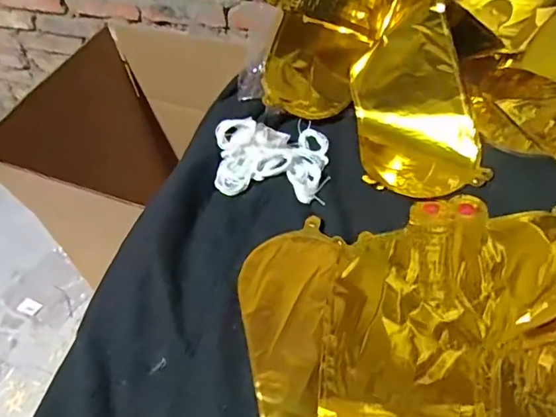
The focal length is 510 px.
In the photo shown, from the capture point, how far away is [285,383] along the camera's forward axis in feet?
1.376

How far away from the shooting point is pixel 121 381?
1.428 ft

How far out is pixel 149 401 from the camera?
0.426m

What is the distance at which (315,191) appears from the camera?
1.768ft

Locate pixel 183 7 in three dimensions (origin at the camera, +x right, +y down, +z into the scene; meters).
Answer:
(-0.214, -0.452, 1.143)

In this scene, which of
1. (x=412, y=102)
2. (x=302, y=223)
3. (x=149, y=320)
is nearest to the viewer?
(x=149, y=320)

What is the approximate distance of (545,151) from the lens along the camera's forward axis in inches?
21.12

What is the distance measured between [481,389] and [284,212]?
245mm

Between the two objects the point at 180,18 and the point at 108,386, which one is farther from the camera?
the point at 180,18

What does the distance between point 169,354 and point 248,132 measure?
253 millimetres

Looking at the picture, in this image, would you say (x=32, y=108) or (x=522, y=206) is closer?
(x=522, y=206)

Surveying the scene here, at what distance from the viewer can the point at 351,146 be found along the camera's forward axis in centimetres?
58.0

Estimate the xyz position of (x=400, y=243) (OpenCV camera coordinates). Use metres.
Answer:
(0.115, 0.033, 0.476)

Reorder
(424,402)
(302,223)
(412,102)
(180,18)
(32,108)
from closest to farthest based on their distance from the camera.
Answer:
(424,402) → (302,223) → (412,102) → (32,108) → (180,18)

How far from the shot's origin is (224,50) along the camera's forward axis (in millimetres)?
1199

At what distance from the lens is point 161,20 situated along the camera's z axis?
1184 mm

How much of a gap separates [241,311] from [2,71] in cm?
144.6

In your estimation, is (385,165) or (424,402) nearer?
(424,402)

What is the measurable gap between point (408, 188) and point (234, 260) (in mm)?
194

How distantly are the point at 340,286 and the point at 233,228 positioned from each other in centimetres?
13.4

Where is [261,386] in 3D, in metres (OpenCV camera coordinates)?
(-0.014, 0.147, 0.419)

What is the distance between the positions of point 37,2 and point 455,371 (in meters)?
1.316

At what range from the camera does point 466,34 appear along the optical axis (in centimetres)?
62.1
